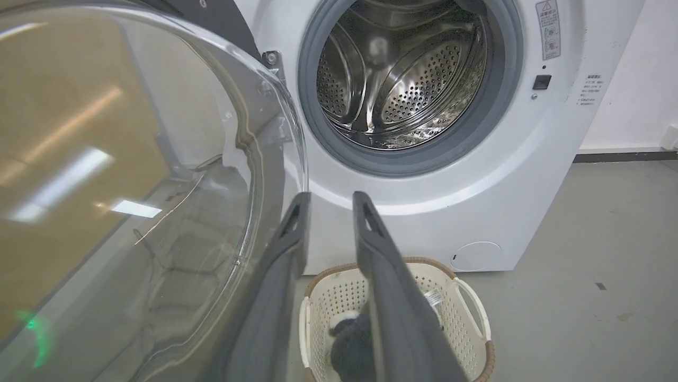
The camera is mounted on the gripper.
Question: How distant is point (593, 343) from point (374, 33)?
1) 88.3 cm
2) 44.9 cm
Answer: 1

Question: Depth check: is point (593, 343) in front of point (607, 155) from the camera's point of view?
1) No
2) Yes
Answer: 2

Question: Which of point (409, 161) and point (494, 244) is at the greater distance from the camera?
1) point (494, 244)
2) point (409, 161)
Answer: 1

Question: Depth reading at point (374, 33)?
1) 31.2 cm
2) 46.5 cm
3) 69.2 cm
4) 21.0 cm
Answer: 3

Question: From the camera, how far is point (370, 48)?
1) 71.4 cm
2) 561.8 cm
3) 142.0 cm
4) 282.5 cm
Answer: 1

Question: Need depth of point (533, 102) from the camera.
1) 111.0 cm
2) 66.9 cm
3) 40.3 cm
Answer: 3

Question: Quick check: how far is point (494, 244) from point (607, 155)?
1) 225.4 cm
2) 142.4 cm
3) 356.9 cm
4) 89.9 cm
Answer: 4

